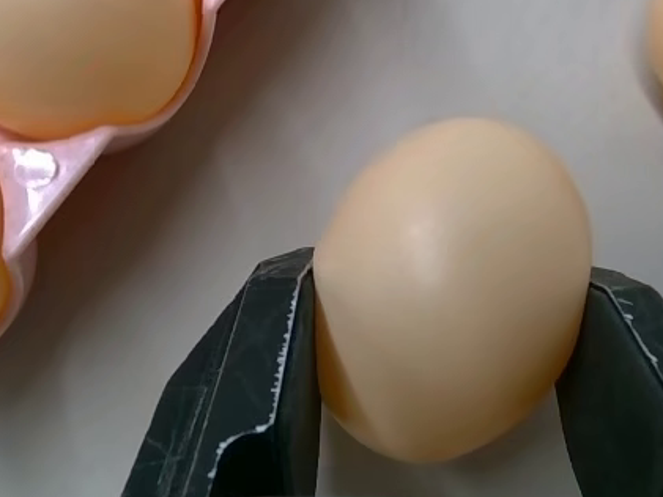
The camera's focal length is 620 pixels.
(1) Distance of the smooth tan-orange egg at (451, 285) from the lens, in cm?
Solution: Approx. 7.2 cm
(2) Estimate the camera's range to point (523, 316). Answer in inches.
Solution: Approx. 2.9 in
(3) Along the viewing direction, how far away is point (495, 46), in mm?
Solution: Approx. 118 mm
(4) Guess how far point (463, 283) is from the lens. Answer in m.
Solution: Approx. 0.072 m
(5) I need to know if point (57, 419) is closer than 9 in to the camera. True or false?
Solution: True
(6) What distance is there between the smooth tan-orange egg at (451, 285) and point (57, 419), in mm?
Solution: Approx. 71 mm
